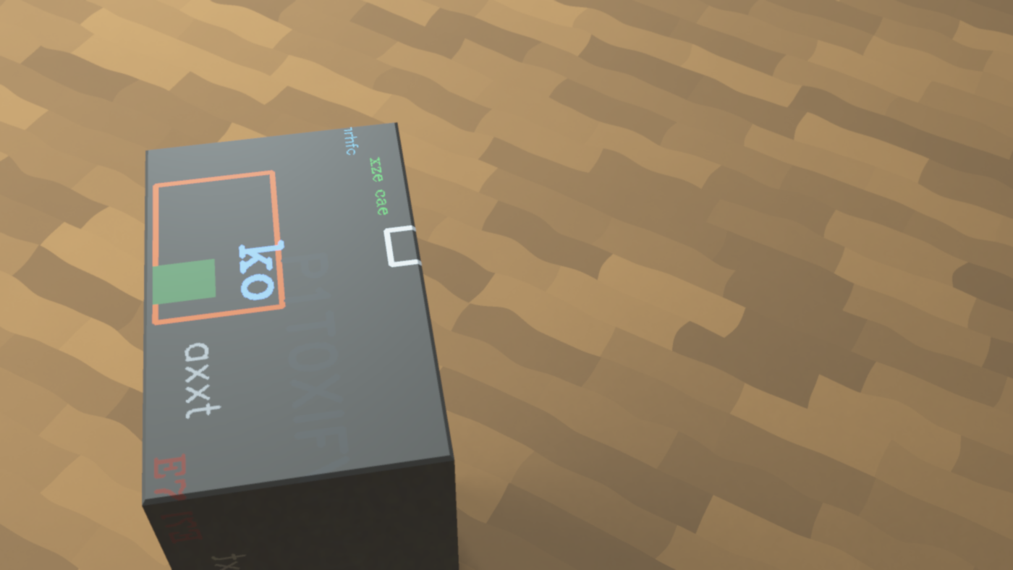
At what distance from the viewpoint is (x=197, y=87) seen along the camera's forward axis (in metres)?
0.531

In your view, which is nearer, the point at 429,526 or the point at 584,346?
the point at 429,526

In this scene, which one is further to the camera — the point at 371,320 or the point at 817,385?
the point at 817,385

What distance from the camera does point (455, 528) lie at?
0.816ft

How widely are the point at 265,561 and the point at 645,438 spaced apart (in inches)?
8.02

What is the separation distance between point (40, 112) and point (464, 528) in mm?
268

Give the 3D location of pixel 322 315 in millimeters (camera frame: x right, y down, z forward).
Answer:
(-37, 6, 246)

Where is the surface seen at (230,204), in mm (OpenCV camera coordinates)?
(-60, -17, 265)

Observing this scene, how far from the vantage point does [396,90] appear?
0.532 meters

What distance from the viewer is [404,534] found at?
0.810ft

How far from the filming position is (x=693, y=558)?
0.398 m

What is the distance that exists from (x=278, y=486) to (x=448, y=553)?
0.160 ft

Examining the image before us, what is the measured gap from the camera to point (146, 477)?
223 mm

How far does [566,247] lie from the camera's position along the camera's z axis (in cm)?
47.8

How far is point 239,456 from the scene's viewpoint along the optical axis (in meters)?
0.226

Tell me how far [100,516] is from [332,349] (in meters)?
0.201

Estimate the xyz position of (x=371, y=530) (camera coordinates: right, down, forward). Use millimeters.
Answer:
(-27, 49, 243)

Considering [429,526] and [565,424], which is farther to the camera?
[565,424]

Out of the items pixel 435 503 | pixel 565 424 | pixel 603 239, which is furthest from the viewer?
pixel 603 239

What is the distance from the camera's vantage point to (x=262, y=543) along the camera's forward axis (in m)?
0.240

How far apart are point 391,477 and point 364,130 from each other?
88mm

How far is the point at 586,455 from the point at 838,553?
89mm

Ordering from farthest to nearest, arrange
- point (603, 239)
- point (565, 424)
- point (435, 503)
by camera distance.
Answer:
point (603, 239), point (565, 424), point (435, 503)
